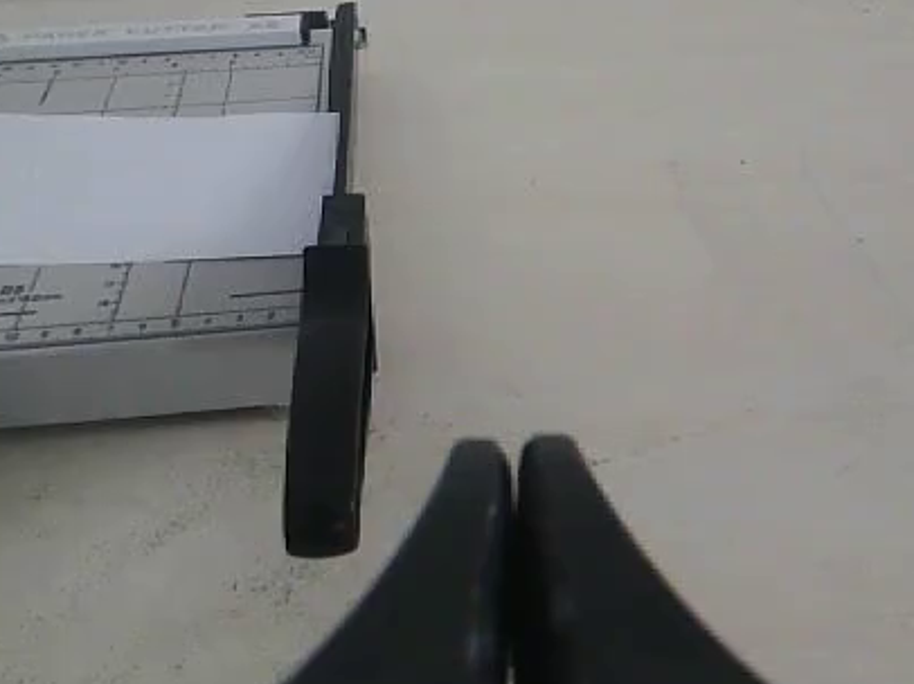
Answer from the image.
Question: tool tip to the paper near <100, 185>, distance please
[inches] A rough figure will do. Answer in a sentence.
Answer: From the end effector fingertips to the paper near <100, 185> it is 14 inches.

